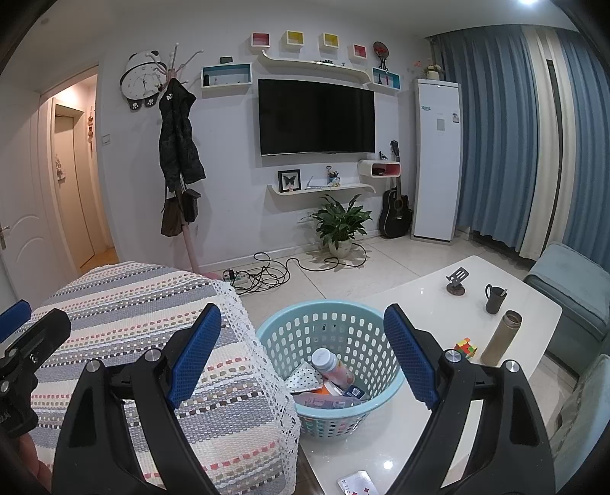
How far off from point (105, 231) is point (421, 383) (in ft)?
11.835

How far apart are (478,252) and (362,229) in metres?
1.380

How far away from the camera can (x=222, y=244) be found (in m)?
1.859

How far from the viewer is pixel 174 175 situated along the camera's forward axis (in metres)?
1.155

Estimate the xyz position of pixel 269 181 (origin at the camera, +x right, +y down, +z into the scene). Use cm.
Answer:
(-27.7, -52.9, 183.0)

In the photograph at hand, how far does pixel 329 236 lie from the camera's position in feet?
6.262

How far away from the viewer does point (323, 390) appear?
412 millimetres

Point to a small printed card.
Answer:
(356, 484)

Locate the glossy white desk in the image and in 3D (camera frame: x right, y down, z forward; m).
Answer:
(431, 312), at (0.472, 0.244, 0.759)

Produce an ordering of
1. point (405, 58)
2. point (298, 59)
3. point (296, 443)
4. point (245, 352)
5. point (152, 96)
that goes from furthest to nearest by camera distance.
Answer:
point (405, 58) → point (298, 59) → point (152, 96) → point (245, 352) → point (296, 443)

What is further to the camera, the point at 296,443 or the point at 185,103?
the point at 185,103

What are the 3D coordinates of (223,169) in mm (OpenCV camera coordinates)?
(-610, -593, 1649)

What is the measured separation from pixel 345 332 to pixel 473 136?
2549 millimetres

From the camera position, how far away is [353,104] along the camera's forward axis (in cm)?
176.8

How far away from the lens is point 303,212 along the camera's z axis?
2.042m

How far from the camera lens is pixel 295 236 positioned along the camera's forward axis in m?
2.099

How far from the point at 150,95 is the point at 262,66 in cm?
89.1

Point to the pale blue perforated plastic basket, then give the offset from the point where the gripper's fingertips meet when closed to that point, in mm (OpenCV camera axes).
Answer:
[336, 365], offset (62, 195, 287)

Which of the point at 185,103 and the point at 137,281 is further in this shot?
the point at 185,103

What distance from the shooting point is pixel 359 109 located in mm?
1808
